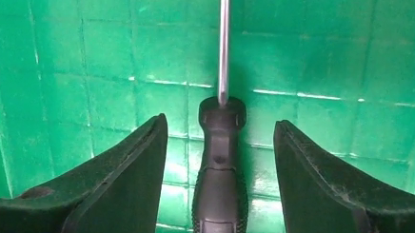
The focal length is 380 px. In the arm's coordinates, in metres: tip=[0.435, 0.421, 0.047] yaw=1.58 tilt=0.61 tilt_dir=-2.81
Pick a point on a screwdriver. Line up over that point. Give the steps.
Screwdriver: at (220, 194)
Going straight down, the gripper lands at: (223, 119)
Gap right in the picture ≈ 0.000 m
Gap up in the picture ≈ -0.033 m
Picture right, in the arm's axes = (cos(yaw), sin(yaw)) = (cos(1.58), sin(1.58)) = (-0.009, 1.000)
Picture up, in the arm's axes = (-sin(yaw), cos(yaw)) = (-1.000, -0.009)
Move = gap right × picture right + gap up × picture up = 0.000 × (-0.009, 1.000) + (-0.033) × (-1.000, -0.009) = (0.033, 0.000) m
New position = tip + move = (0.435, 0.421) + (0.033, 0.000) = (0.468, 0.421) m
Distance to move = √(0.033² + 0.000²) = 0.033 m
Lined up already (within 0.02 m)? 0.033 ≥ 0.02, so no
